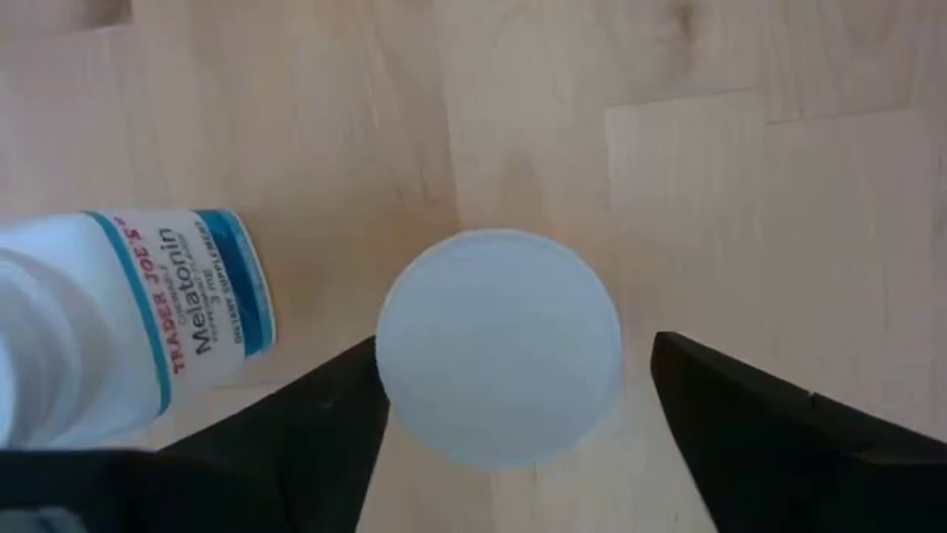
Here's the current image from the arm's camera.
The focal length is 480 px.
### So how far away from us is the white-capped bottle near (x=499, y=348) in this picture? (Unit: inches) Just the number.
3.4

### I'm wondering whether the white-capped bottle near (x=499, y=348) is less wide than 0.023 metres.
No.

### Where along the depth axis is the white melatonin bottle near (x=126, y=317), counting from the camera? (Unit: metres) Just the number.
0.097

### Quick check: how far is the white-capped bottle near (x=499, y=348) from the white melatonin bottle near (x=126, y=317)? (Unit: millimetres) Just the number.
77

